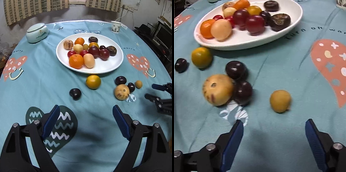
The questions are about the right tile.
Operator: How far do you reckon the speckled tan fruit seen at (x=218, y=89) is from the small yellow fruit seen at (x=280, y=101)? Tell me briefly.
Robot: Around 3.2 in.
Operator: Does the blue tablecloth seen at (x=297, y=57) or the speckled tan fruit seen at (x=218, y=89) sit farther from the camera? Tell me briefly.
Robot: Looks like the blue tablecloth.
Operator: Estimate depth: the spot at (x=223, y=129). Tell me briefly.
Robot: I'd estimate 6.2 in.
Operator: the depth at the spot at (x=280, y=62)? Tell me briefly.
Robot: 7.9 in from the camera.
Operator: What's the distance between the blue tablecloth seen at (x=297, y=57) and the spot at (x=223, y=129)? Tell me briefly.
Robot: It comes to 6.3 in.
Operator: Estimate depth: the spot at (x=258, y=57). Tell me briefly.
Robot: Roughly 8.4 in from the viewpoint.
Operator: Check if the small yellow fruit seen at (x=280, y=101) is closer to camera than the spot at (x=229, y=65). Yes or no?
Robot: Yes.
